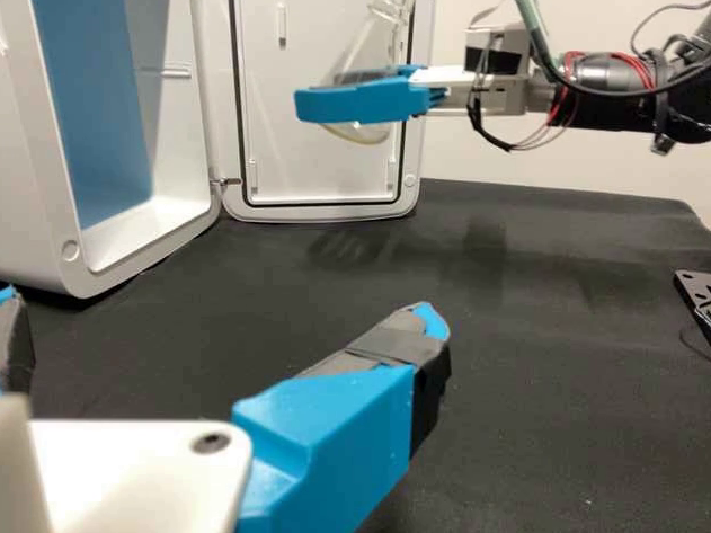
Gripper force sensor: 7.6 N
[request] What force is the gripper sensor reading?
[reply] 7.6 N
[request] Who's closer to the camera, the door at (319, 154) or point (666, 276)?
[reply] point (666, 276)
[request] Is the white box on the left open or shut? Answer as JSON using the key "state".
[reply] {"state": "open"}
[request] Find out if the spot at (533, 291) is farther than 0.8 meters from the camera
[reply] No.
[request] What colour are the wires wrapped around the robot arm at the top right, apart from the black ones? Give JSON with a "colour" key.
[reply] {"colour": "red"}
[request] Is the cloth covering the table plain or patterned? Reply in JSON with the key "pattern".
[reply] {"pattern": "plain"}
